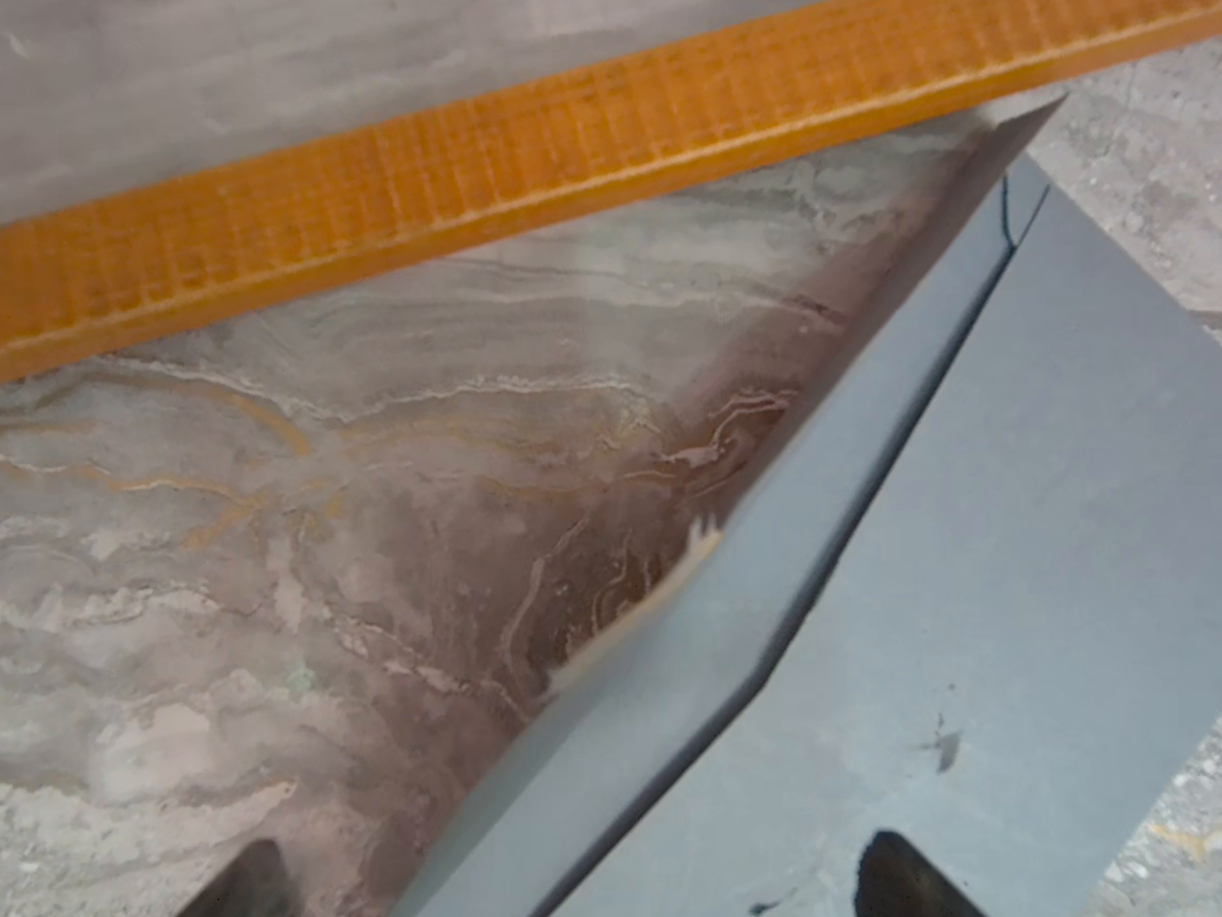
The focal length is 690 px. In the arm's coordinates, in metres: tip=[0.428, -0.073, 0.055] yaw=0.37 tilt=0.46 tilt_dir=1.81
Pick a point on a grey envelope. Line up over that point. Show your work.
Grey envelope: pixel (1041, 531)
Going straight down, the gripper lands at: (564, 748)
Error right in the image ≈ 0.097 m
Error up in the image ≈ 0.040 m
Image right, in the arm's axes = (cos(yaw), sin(yaw)) = (cos(0.37), sin(0.37)) = (0.932, 0.362)
Image up, in the arm's axes = (-sin(yaw), cos(yaw)) = (-0.362, 0.932)
Move = error right * image right + error up * image up = 0.097 * (0.932, 0.362) + 0.040 * (-0.362, 0.932) = (0.076, 0.072) m
Goal = tip + move = (0.428, -0.073) + (0.076, 0.072) = (0.504, -0.001) m
Distance to move = sqrt(0.076^2 + 0.072^2) = 0.105 m
Already lined up (within 0.02 m)? 0.105 >= 0.02, so no
